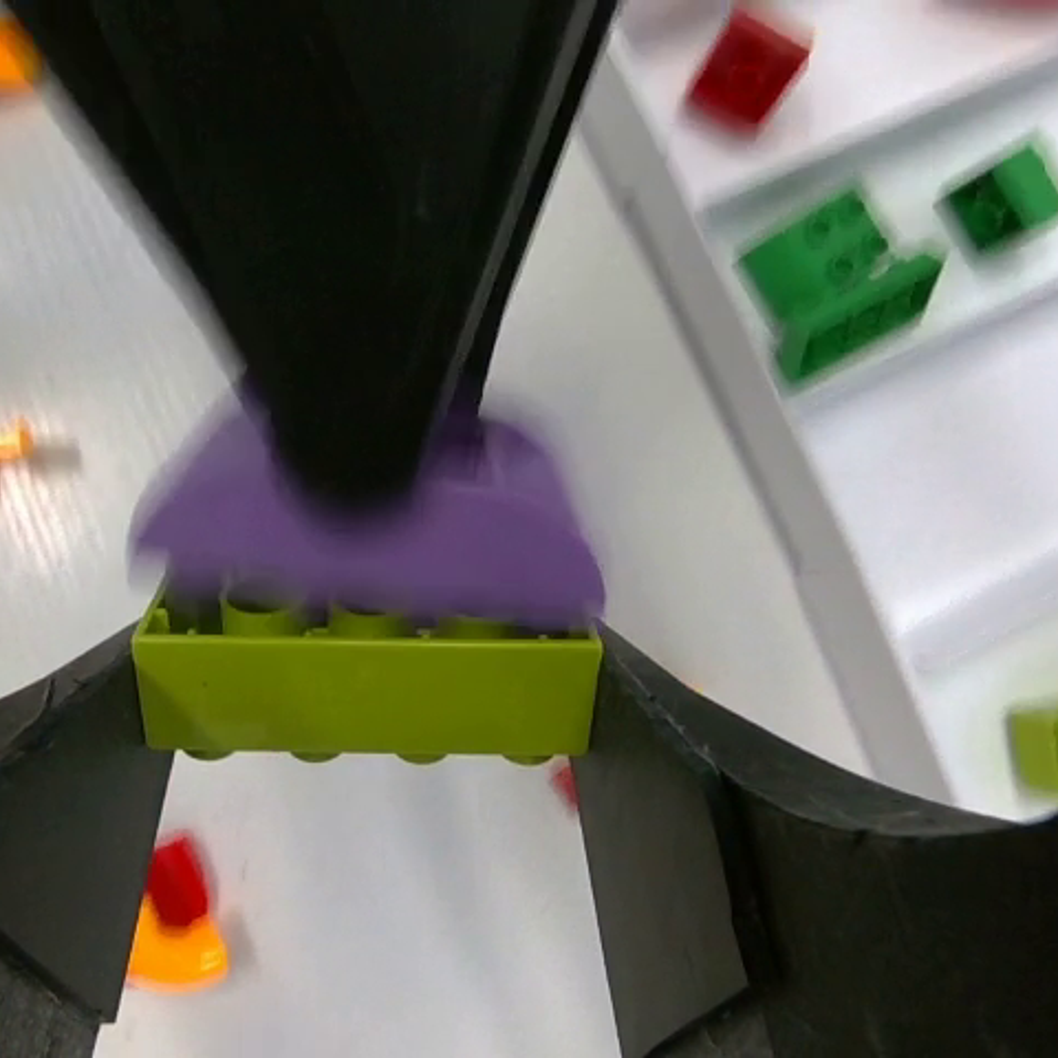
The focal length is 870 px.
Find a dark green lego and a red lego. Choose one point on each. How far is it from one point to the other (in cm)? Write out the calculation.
Dark green lego: pixel (1015, 199), depth: about 31.8 cm
Red lego: pixel (754, 60), depth: about 31.2 cm
Difference across the image: about 11.0 cm
Depth difference = 31.8 - 31.2 = 0.6 cm
Total distance = sqrt(difference across the image^2 + depth difference^2) = sqrt(11.0^2 + 0.6^2) = 11.0 cm
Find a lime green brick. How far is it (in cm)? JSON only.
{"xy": [314, 693], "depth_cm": 11.9}
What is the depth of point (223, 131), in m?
0.084
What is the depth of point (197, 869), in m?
0.307
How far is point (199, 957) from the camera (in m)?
0.292
